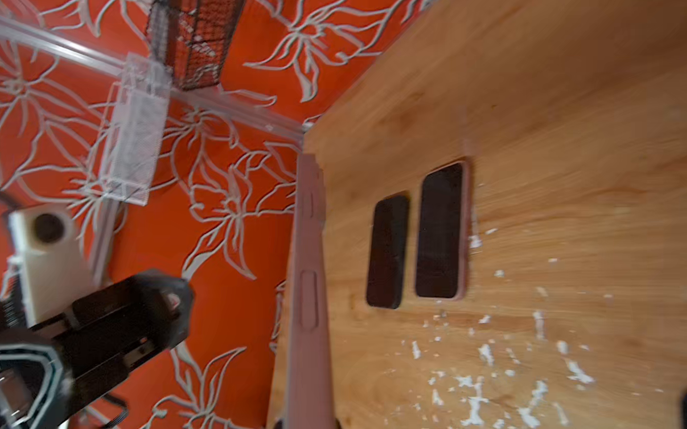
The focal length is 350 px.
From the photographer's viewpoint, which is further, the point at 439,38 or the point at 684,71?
the point at 439,38

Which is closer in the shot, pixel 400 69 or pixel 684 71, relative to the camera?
pixel 684 71

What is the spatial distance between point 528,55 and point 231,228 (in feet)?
2.274

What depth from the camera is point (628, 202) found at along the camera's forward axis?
279mm

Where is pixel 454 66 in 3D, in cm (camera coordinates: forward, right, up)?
(48.3, 14.1, 17.9)

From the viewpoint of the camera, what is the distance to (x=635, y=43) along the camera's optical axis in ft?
0.998

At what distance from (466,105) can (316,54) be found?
15.63 inches

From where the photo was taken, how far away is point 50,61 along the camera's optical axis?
2.363ft

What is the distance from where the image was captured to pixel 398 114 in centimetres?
57.3

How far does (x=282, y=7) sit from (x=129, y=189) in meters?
0.460

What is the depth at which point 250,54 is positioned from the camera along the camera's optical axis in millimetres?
746

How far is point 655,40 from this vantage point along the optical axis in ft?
0.960

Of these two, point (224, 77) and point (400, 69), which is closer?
point (400, 69)

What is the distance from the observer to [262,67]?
784 mm

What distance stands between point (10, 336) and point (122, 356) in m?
0.078

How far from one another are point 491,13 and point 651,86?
0.713 feet

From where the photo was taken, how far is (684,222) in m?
0.249

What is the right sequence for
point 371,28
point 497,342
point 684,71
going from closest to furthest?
point 684,71, point 497,342, point 371,28

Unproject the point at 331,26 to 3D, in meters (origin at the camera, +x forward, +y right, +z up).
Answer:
(0.664, -0.028, 0.323)

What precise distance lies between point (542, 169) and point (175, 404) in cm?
80.0

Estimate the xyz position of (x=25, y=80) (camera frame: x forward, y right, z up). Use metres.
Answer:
(0.689, -0.684, 0.270)

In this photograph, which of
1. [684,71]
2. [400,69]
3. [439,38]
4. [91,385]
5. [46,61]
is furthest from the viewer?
[46,61]

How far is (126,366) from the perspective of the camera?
0.247 meters
